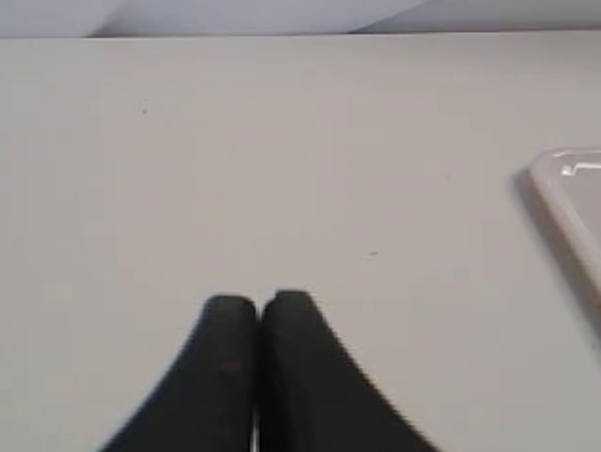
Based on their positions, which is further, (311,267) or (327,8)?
(327,8)

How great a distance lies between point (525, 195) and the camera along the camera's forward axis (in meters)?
0.494

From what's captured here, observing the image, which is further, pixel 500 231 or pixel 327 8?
pixel 327 8

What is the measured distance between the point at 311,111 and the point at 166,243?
15.2 cm

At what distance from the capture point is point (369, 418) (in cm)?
8.8

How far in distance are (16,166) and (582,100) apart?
340 millimetres

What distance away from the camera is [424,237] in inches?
18.12

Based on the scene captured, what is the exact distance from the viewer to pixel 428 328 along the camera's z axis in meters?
0.406

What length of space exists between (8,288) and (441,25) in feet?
1.289

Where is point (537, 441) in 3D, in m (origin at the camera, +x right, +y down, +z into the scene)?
(0.086, 0.078, 0.357)

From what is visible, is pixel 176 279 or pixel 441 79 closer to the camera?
pixel 176 279

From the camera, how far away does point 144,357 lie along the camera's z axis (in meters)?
0.391

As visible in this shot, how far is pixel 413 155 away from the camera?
1.718ft

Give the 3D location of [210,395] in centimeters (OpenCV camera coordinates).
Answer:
(-0.9, 1.7, 9.3)

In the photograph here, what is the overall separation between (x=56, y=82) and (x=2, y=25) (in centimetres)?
9.4

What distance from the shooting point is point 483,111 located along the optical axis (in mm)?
565

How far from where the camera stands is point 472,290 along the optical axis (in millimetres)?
428

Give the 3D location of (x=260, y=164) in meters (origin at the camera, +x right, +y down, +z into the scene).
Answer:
(-0.022, -0.034, 0.516)

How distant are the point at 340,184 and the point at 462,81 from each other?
0.148 metres

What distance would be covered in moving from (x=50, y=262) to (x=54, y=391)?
87mm

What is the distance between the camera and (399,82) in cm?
59.9
